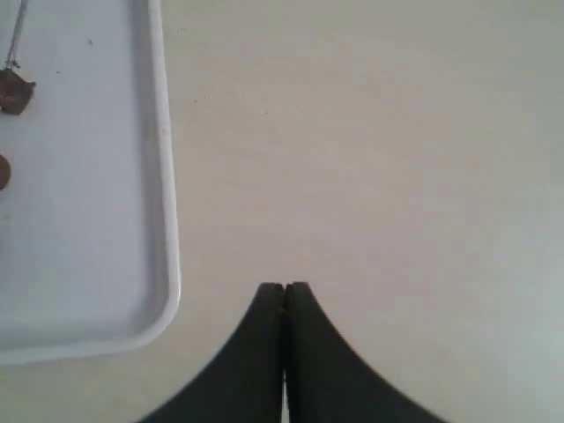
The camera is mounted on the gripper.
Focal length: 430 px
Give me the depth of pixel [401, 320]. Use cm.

Approximately 25.6 cm.

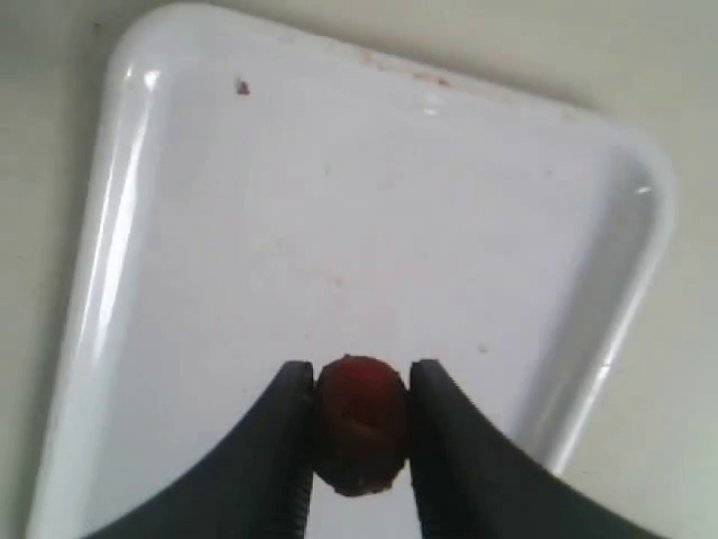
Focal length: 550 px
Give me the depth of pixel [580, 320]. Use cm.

Approximately 20.7 cm.

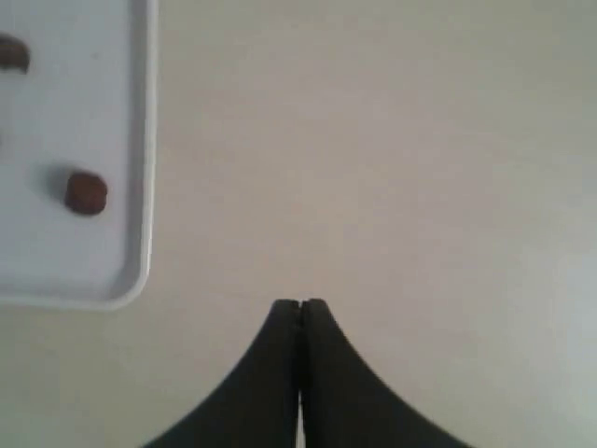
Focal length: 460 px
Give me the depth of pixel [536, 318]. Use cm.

Approximately 33.1 cm.

